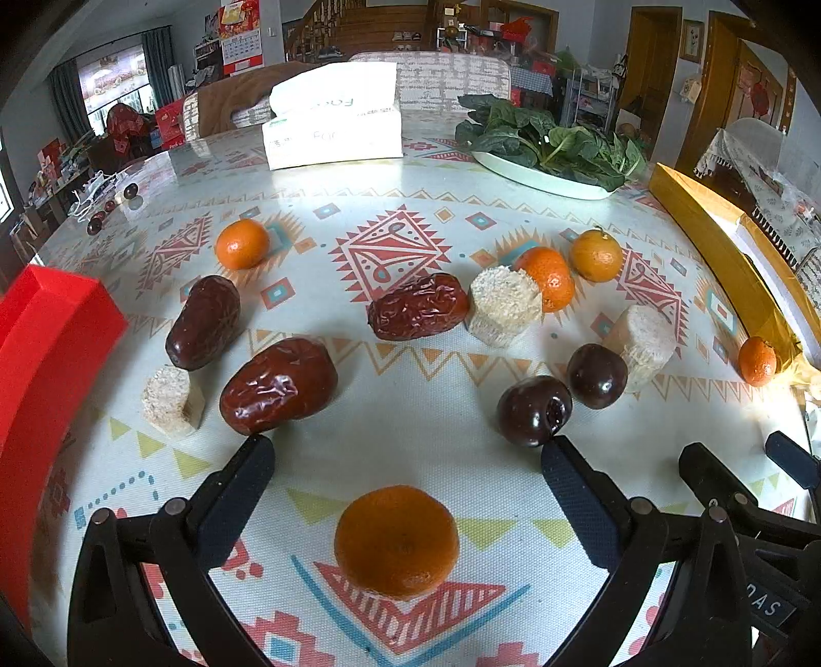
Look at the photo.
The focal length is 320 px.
Q1. Drag the small dark fruit seen at (537,406) horizontally toward the nearest side edge of the frame. Which of its sides is at the front, left or right?
A1. right

Q2. Is the small dark fruit seen at (537,406) closer to the image's right edge than to its left edge?
A2. yes

